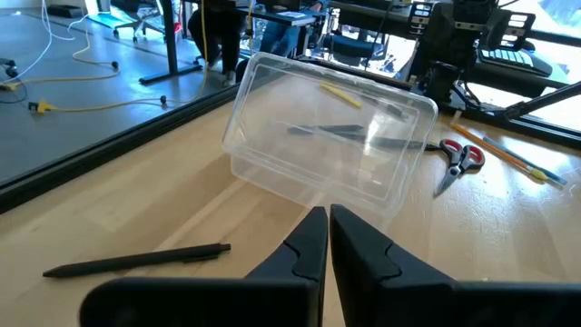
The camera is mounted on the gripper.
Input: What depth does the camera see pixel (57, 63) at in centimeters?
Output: 260 centimetres
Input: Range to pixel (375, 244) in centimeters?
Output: 7 centimetres
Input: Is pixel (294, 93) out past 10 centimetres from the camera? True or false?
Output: true
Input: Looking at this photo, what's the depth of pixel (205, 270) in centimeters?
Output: 25 centimetres
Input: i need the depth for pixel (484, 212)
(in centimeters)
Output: 38 centimetres
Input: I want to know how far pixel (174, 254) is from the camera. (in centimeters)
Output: 26 centimetres
